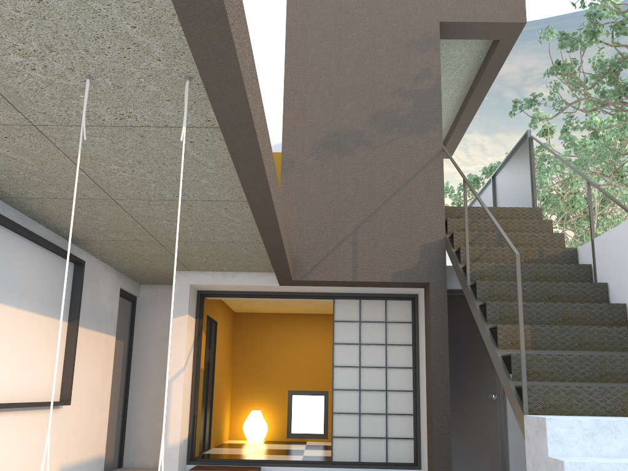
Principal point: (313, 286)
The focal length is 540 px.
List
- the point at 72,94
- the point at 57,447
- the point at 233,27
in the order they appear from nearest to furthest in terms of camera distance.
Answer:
the point at 233,27, the point at 72,94, the point at 57,447

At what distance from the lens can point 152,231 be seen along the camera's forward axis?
4.48 metres

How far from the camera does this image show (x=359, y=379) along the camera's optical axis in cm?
615

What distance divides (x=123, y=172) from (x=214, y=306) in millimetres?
4192

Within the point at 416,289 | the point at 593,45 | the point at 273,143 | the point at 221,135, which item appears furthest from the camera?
the point at 593,45

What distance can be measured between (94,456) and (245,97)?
15.0 ft

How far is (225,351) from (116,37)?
651 centimetres

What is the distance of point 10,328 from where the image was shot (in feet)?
12.9

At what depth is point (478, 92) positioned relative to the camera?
7571 millimetres

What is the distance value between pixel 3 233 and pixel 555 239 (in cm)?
487

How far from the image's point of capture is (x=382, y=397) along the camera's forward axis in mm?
6125

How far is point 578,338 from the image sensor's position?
4.01 meters

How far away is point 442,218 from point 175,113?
3740 mm

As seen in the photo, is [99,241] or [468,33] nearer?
[99,241]

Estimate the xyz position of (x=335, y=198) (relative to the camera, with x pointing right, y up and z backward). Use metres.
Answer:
(0.23, 0.94, -5.76)

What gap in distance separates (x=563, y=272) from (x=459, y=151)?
48.2 ft

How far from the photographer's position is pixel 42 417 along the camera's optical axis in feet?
14.5

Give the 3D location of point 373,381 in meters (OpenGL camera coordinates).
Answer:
(0.68, -1.07, -6.16)

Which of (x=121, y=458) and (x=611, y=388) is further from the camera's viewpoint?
(x=121, y=458)

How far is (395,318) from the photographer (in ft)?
20.7

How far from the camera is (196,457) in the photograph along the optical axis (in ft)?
20.7

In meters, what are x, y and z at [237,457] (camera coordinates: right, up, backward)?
(-0.91, -2.03, -6.44)

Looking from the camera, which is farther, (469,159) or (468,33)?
(469,159)
